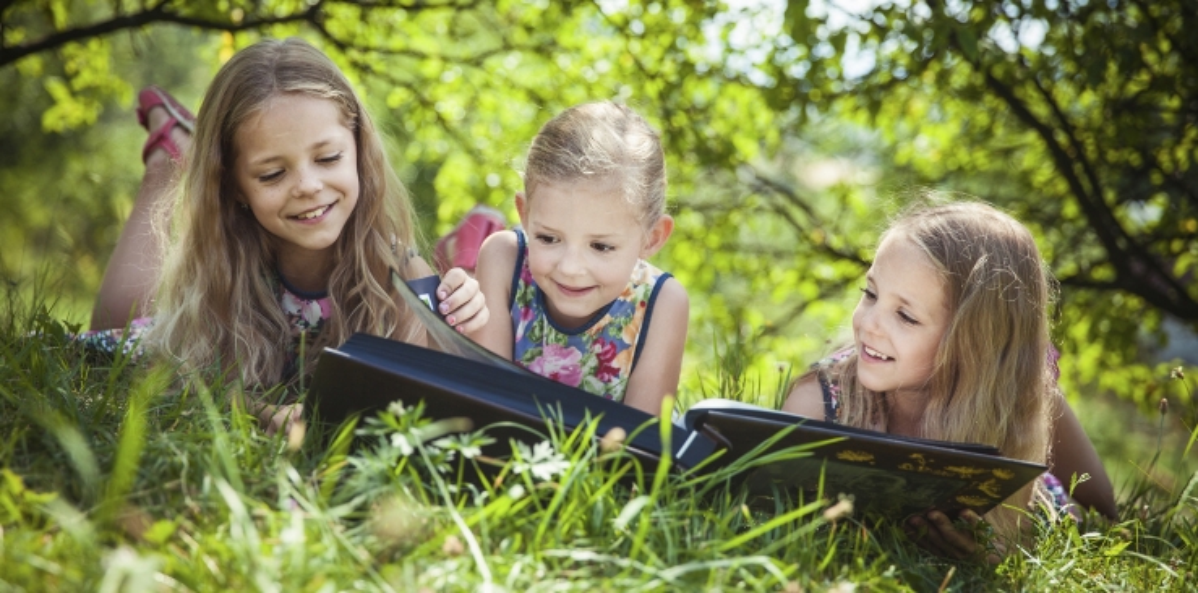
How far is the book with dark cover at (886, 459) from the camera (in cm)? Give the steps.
Edges: (683, 418), (1035, 480)
Actual span ≈ 25.9 cm
Span in the image = √((1035 - 683)² + (480 - 418)²) = 357 px
Focal length ≈ 1880 px
Depth = focal length × actual span / span in the image = 1880 × 25.9 / 357 = 136.4 cm
